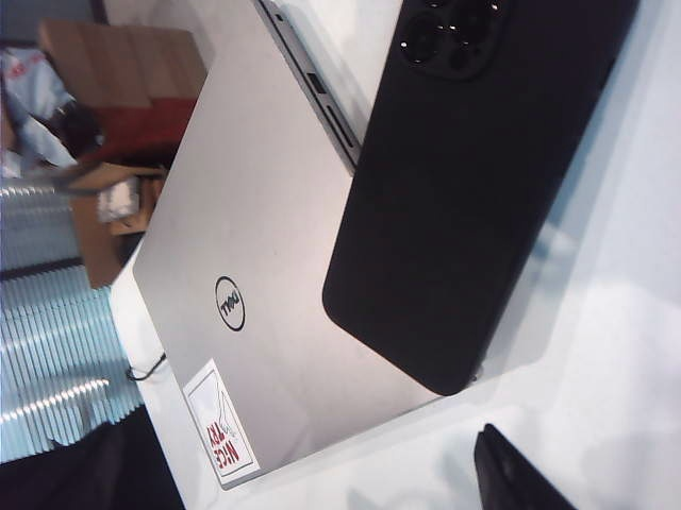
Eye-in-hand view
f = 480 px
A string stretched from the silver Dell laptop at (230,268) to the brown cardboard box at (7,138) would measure 134.4 cm.
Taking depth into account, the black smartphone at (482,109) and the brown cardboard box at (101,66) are 156.4 cm apart.
